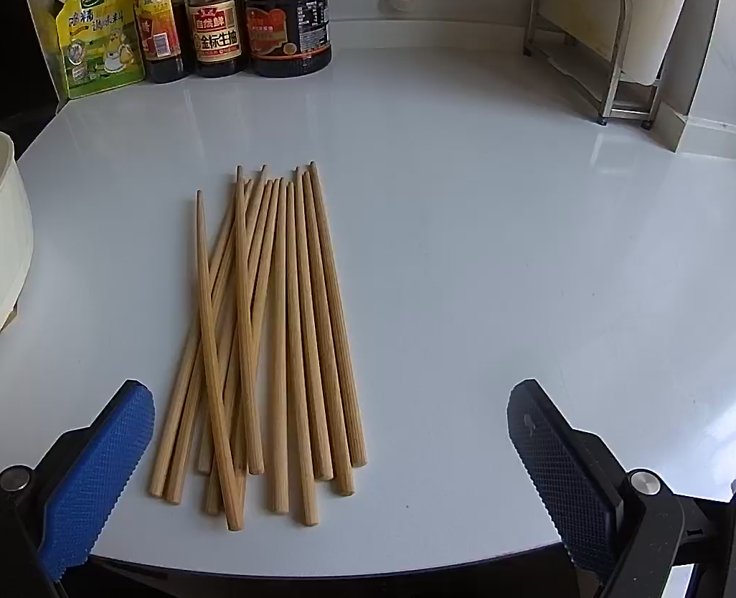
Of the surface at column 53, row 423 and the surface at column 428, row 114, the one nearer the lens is the surface at column 53, row 423.
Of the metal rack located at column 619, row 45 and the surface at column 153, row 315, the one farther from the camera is the metal rack located at column 619, row 45.
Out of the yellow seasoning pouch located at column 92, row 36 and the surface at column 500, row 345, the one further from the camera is the yellow seasoning pouch located at column 92, row 36.
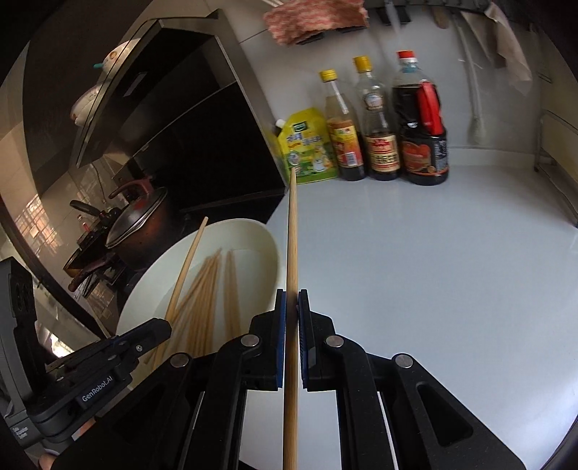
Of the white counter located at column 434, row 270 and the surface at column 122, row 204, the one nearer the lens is the white counter located at column 434, row 270.
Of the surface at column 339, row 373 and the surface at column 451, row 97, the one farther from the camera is the surface at column 451, row 97.
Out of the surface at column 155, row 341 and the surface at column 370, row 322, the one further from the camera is the surface at column 370, row 322.
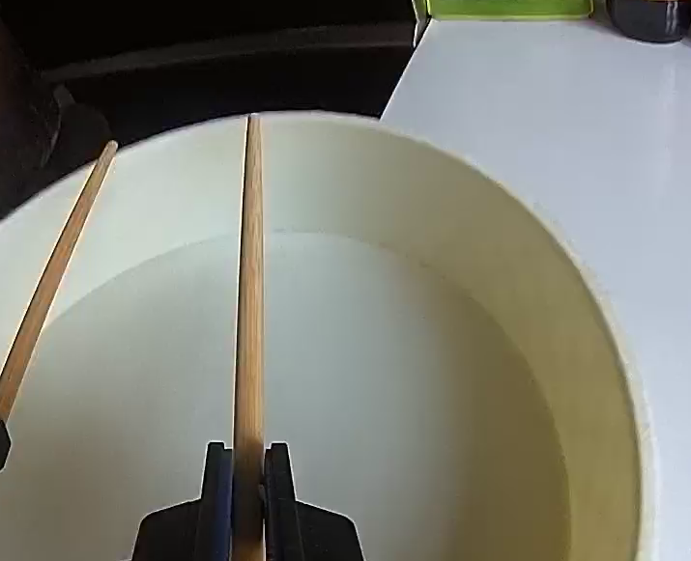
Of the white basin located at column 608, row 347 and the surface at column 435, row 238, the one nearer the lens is the white basin located at column 608, row 347.
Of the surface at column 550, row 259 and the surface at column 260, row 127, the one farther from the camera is the surface at column 260, row 127.
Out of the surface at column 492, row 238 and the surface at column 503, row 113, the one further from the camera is the surface at column 503, row 113.
